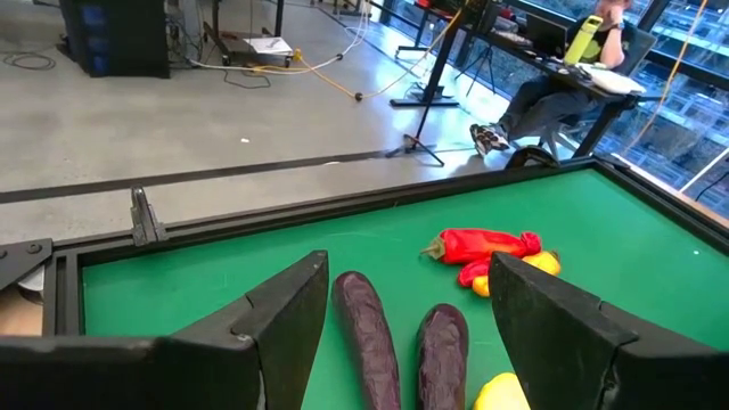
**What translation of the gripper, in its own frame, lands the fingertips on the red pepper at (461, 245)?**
Right 9.1 cm / down 11.9 cm / forward 26.8 cm

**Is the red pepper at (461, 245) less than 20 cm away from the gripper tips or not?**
Nope

